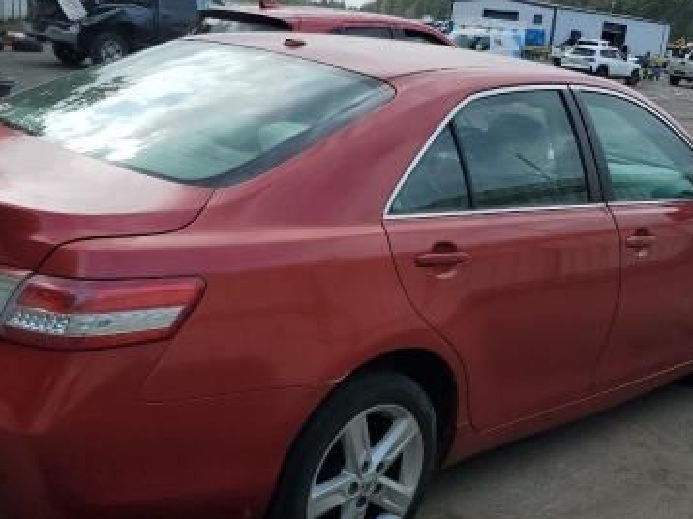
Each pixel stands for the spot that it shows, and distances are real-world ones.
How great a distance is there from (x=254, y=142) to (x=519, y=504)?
5.62 ft

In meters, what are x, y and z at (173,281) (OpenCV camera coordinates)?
(-0.42, 0.05, 2.39)

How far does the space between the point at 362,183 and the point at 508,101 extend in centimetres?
87

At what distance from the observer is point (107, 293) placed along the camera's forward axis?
7.58 feet

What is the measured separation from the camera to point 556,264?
136 inches

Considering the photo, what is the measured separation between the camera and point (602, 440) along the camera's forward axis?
4322 mm

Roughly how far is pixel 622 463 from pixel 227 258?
2.32m

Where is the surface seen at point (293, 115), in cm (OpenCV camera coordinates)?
(-16, -45, 307)

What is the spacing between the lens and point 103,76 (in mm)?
3761

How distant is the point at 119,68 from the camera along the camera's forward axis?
3.82 m

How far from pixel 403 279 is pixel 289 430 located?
1.86 ft

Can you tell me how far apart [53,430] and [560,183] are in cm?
209

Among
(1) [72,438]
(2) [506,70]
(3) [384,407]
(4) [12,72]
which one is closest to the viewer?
(1) [72,438]

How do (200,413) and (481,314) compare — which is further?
(481,314)

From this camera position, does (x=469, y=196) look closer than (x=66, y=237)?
No

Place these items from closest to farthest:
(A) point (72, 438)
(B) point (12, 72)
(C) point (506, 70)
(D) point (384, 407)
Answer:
1. (A) point (72, 438)
2. (D) point (384, 407)
3. (C) point (506, 70)
4. (B) point (12, 72)

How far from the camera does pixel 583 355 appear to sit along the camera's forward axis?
3729mm

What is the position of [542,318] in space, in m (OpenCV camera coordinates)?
(0.68, 0.20, 3.45)

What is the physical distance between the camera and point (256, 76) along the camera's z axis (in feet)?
11.2

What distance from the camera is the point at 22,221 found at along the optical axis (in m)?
2.38

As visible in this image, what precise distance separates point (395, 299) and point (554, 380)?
3.42 ft

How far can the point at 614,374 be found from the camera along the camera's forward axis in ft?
13.0

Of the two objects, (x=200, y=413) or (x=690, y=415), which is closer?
(x=200, y=413)
